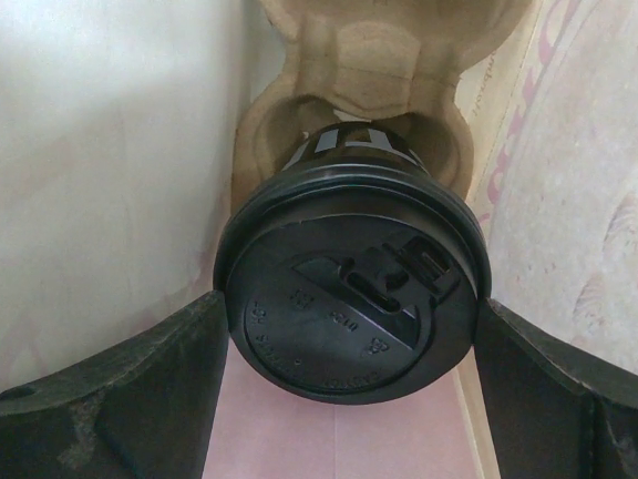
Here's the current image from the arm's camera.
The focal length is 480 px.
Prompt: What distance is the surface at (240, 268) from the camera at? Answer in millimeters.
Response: approx. 137mm

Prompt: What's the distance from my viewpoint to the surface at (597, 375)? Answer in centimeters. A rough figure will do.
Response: approx. 8cm

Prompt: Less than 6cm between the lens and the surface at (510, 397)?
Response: no

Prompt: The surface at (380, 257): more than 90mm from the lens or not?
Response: yes

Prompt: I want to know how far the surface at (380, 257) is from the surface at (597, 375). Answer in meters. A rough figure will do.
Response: approx. 0.06m

